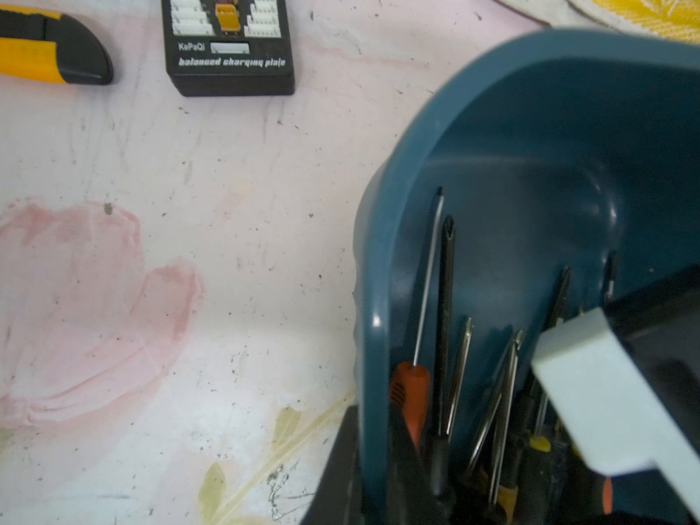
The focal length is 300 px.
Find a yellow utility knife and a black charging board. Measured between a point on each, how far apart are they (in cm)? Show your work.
Yellow utility knife: pixel (23, 42), depth ≈ 15.2 cm
Black charging board: pixel (227, 39), depth ≈ 17.1 cm
Gap across the image ≈ 9.8 cm
Depth gap = 17.1 − 15.2 = 1.9 cm
Total distance = √(gap across the image² + depth gap²) = √(9.8² + 1.9²) = 10.0 cm
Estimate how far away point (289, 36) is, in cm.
17.9
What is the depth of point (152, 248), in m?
0.17
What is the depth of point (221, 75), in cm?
16.8
